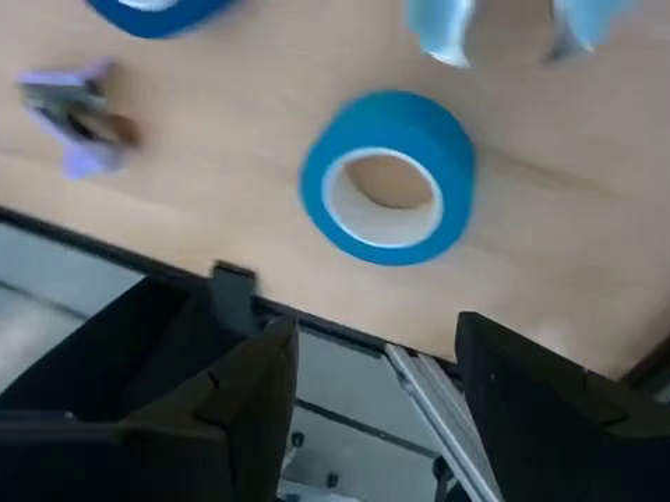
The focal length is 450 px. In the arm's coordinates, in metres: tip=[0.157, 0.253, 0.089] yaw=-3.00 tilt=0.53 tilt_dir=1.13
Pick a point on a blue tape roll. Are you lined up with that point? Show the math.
Blue tape roll: pixel (390, 177)
Spot straight below the gripper: (424, 176)
Error right in the picture ~ -0.015 m
Error up in the picture ~ -0.022 m
Picture right, in the arm's axes = (cos(yaw), sin(yaw)) = (cos(-3.00), sin(-3.00)) = (-0.990, -0.141)
Picture up, in the arm's axes = (-sin(yaw), cos(yaw)) = (0.141, -0.990)
Move = error right * picture right + error up * picture up = -0.015 * (-0.990, -0.141) + (-0.022) * (0.141, -0.990) = (0.012, 0.024) m
New position = tip + move = (0.157, 0.253) + (0.012, 0.024) = (0.169, 0.277) m
Length of the move = sqrt(0.012**2 + 0.024**2) = 0.027 m
Lined up (within 0.02 m)? 0.027 >= 0.02, so no
